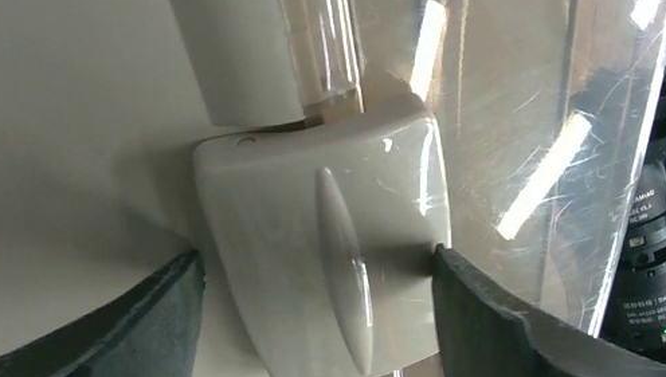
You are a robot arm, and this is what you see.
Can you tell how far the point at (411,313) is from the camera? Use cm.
I'd say 15.3 cm.
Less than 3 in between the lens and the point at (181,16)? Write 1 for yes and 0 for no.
0
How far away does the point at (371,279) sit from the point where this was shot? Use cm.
I'd say 14.3 cm.
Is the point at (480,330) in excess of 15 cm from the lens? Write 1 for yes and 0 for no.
0
